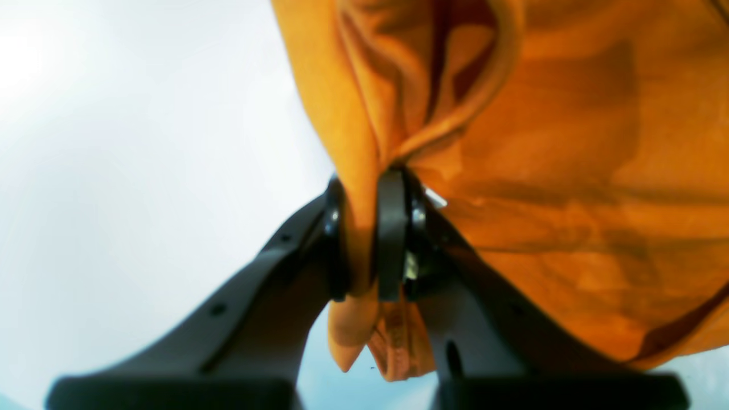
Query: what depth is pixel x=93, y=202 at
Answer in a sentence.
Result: Measured from the camera, pixel x=93, y=202 is 178 millimetres away.
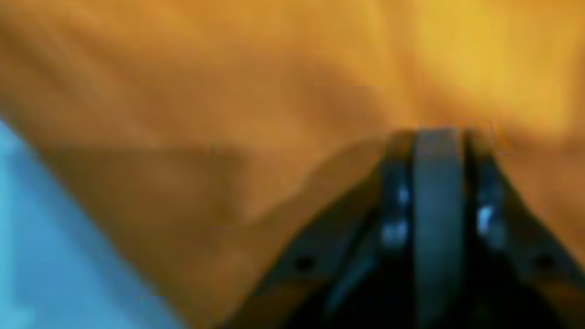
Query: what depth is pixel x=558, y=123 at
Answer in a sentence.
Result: Measured from the camera, pixel x=558, y=123 is 125 millimetres away.
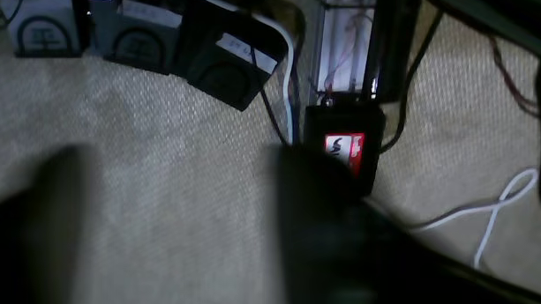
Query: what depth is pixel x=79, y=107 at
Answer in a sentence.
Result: Measured from the camera, pixel x=79, y=107 is 661 millimetres away.
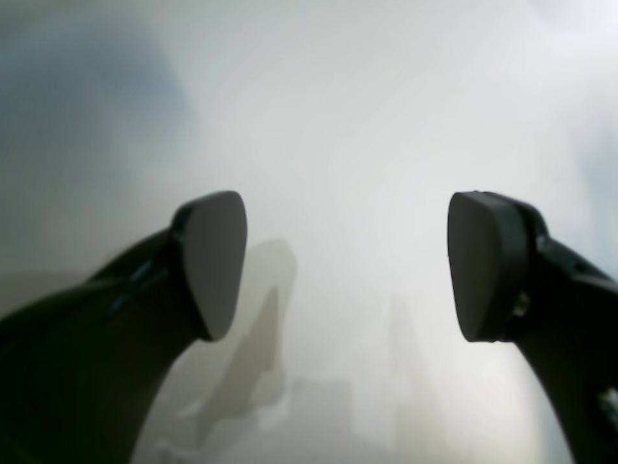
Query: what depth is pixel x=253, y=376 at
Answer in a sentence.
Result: Measured from the camera, pixel x=253, y=376 is 225 millimetres away.
